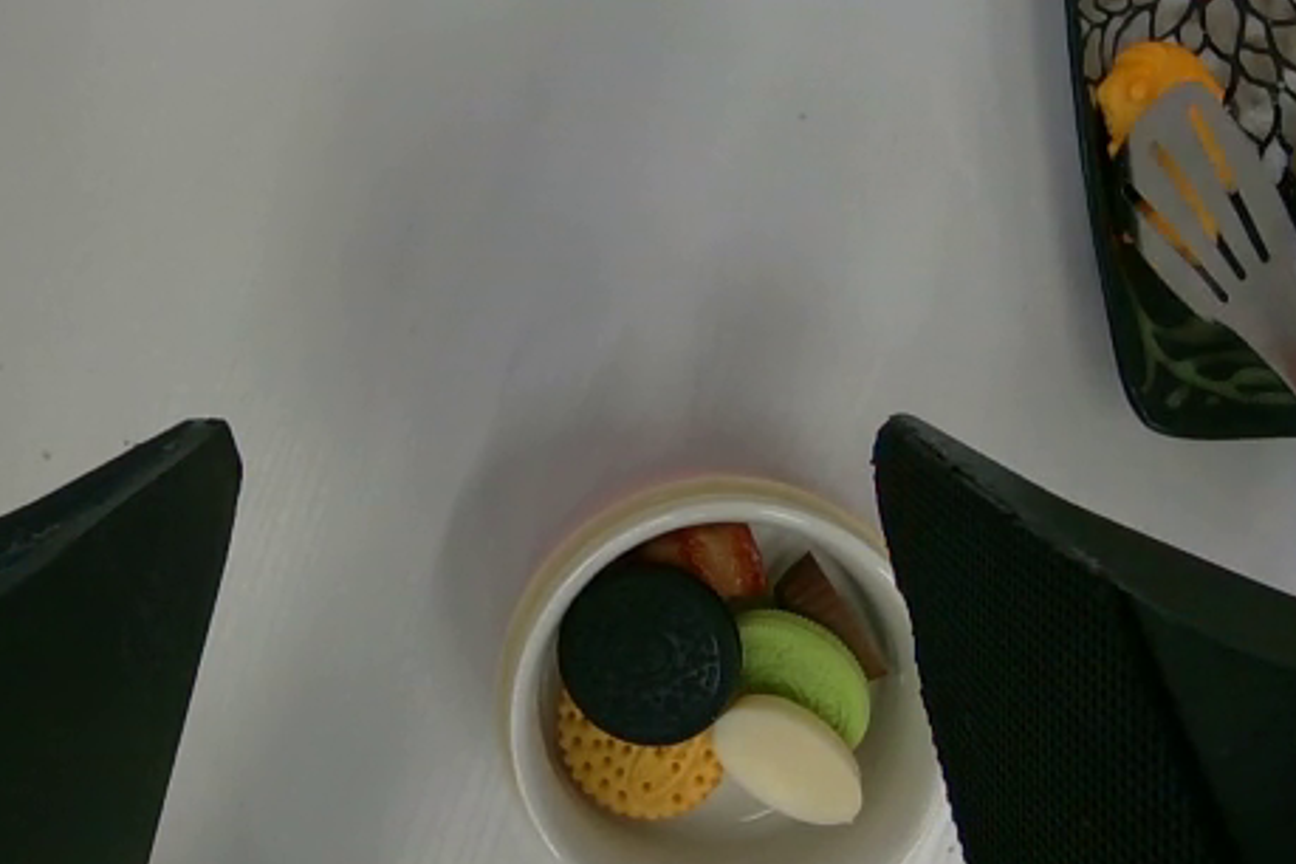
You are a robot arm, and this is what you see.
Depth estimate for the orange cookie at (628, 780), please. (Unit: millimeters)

Its depth is about 290 millimeters.

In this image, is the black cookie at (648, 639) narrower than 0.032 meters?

Nope

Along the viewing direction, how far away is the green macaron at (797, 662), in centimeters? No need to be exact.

It's about 28 centimeters away.

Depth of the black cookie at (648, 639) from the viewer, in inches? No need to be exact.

About 11 inches.

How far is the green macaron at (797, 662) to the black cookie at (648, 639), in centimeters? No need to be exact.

Around 4 centimeters, point to point.

